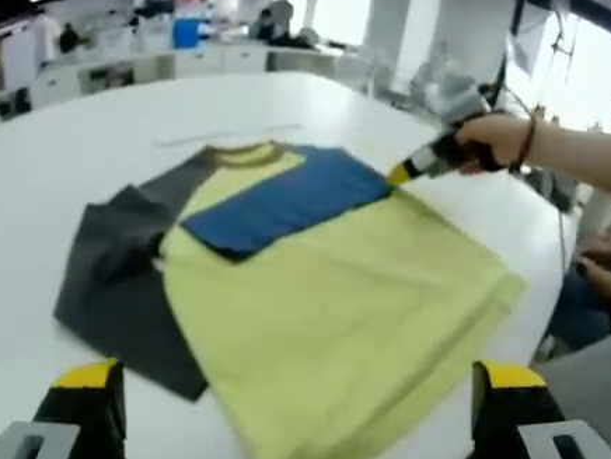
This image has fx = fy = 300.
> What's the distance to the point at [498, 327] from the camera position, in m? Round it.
Its depth is about 0.25 m.
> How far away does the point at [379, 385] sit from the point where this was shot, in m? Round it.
The point at [379, 385] sits about 0.19 m away.
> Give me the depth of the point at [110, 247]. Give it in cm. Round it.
Close to 25 cm.
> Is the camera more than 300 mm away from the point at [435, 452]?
No
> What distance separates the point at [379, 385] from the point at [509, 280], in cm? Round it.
I get 24 cm.
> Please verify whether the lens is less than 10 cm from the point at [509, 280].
No
